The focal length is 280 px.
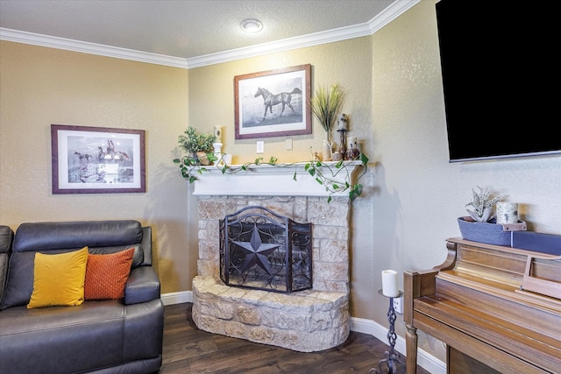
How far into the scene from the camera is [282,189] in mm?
2549

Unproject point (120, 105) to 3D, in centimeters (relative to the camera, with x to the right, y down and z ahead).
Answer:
(-165, -84, 290)

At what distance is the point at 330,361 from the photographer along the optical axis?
207 cm

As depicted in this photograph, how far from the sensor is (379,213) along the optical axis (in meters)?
2.39

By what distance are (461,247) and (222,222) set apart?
1.98 m

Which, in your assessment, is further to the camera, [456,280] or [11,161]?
[11,161]

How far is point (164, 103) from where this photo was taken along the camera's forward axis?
3066mm

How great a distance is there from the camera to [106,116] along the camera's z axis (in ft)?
9.36

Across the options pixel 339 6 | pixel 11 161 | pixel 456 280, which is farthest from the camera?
pixel 11 161

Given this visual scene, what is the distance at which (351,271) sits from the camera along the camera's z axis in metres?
2.51

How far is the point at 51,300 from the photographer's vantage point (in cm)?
195

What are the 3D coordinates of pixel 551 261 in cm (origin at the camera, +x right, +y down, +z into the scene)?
(110, 30, 113)

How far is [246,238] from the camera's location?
8.80 ft

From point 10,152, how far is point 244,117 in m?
2.15

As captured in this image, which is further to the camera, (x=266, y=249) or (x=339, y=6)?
(x=266, y=249)

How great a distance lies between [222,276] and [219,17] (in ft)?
7.62

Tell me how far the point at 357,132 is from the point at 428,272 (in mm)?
1355

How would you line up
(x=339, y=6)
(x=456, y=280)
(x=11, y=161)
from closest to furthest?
1. (x=456, y=280)
2. (x=339, y=6)
3. (x=11, y=161)

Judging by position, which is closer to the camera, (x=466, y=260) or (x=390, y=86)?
(x=466, y=260)

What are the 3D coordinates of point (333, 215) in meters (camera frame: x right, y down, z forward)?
(0.46, 0.25, 2.46)

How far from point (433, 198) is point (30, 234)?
10.2ft

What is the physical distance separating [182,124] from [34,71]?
137cm

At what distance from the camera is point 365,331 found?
246cm
